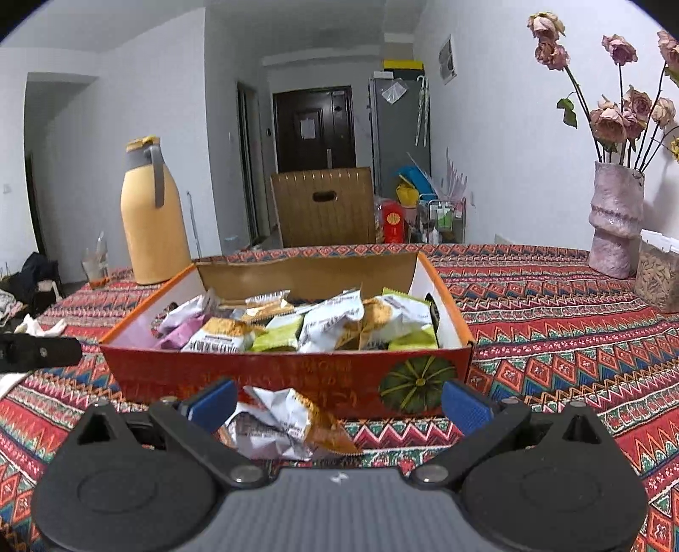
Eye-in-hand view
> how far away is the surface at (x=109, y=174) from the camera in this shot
2.37 metres
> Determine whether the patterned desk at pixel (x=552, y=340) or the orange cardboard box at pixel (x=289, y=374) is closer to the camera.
the orange cardboard box
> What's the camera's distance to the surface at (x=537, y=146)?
0.92 metres
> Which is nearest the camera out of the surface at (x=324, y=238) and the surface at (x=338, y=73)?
the surface at (x=324, y=238)
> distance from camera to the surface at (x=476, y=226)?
1.71 metres
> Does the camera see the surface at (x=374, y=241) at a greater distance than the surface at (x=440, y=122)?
nope
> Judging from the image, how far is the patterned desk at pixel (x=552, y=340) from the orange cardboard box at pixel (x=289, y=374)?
0.30 metres
